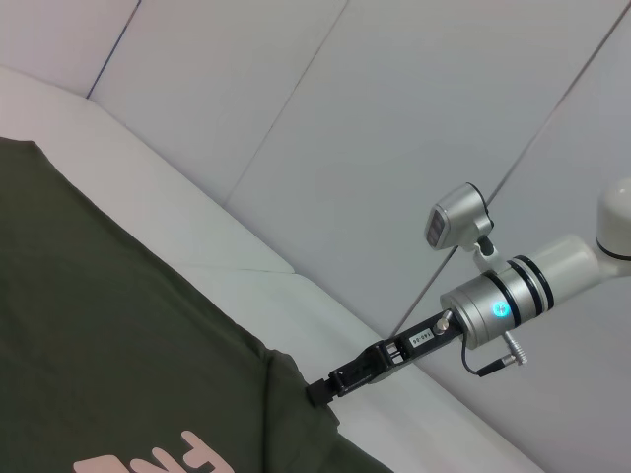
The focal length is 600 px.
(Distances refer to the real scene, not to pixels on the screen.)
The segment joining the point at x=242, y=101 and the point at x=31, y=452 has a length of 81 centimeters.
